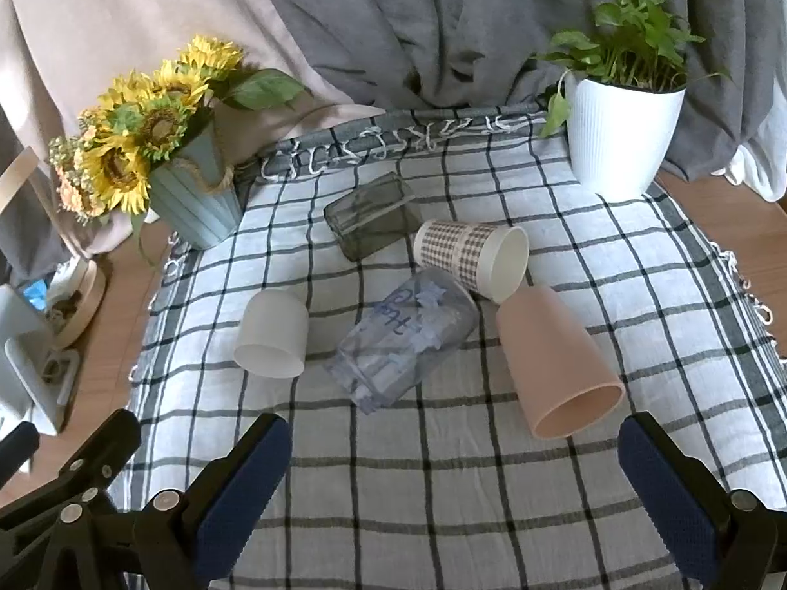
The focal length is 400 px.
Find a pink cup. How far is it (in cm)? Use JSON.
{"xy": [564, 383], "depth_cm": 24.9}
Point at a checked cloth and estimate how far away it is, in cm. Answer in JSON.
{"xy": [421, 525], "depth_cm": 26.2}
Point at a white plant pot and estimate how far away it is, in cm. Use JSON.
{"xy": [621, 131], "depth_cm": 36.7}
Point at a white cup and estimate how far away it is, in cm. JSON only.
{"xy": [274, 325], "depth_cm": 31.7}
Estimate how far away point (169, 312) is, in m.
0.42
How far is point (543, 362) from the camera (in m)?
0.27
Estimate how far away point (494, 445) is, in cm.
29.5
